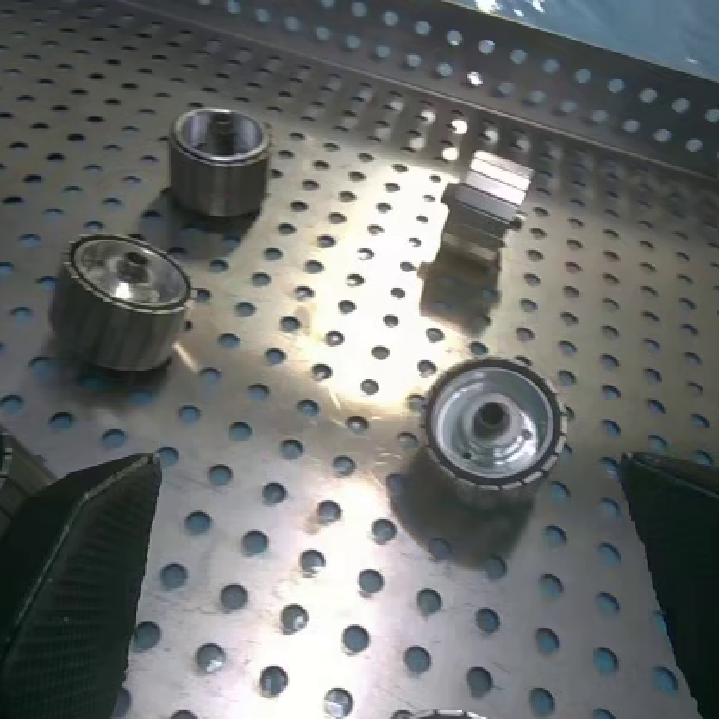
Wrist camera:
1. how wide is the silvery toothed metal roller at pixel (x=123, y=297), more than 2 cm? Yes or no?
yes
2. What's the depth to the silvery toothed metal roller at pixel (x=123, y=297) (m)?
0.178
